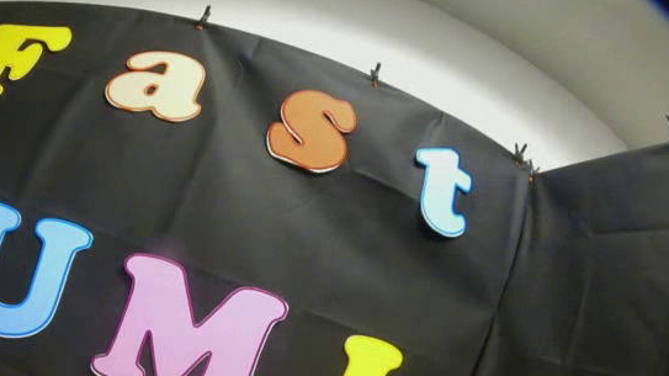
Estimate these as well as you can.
Work out how far the spot at pixel (458, 192) is from the camera's viewpoint.
1. 0.746 m 2. 1.108 m
=> 2
which is nearer, the spot at pixel (195, 205) or the spot at pixel (460, 188)
1. the spot at pixel (195, 205) 2. the spot at pixel (460, 188)
=> 1
Report the point-to-point distance between the spot at pixel (189, 180) and the spot at pixel (56, 78).
1. 1.016 m 2. 4.161 m 3. 0.502 m 4. 2.056 m
=> 3
depth from camera for the spot at pixel (56, 78)
1. 3.424 m 2. 0.422 m 3. 1.704 m 4. 0.848 m
=> 4
Please report the distance between the lens and the spot at pixel (280, 270).
1. 0.843 m 2. 0.416 m 3. 1.709 m 4. 0.205 m
=> 1
Compute the norm of the vector from the spot at pixel (280, 270) to the spot at pixel (239, 290).
1. 0.050 m 2. 0.025 m 3. 0.102 m
=> 3
